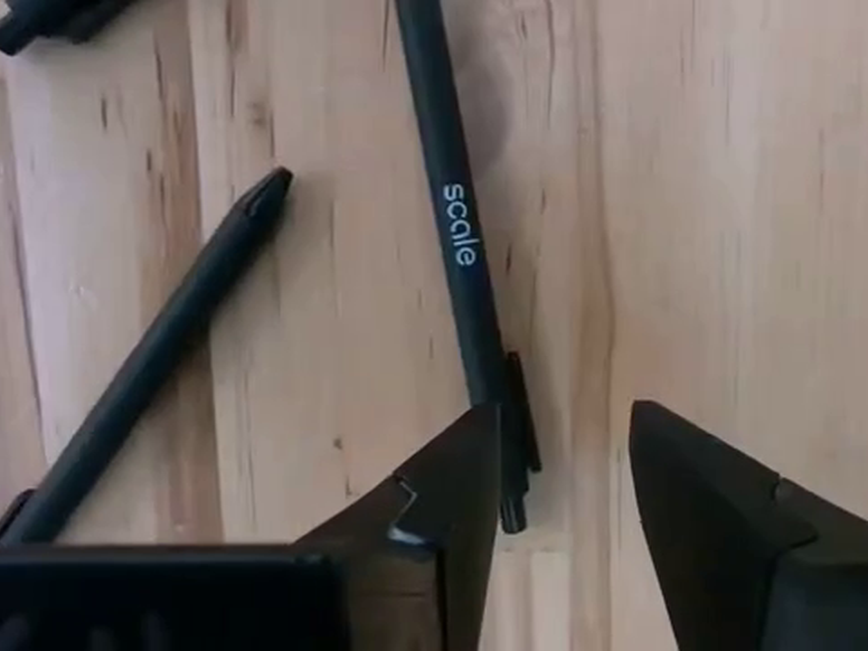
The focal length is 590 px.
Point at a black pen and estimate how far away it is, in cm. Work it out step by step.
Pixel: (252, 223)
Endpoints: (132, 349), (169, 376)
Span in pixels = √((169 - 132)² + (376 - 349)²) = 46 px
True span ≈ 1.0 cm
Depth = focal length × true span / span in pixels = 590 × 1.0 / 46 = 12.8 cm
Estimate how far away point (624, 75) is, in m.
0.134
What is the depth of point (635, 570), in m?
0.147
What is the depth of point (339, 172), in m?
0.137
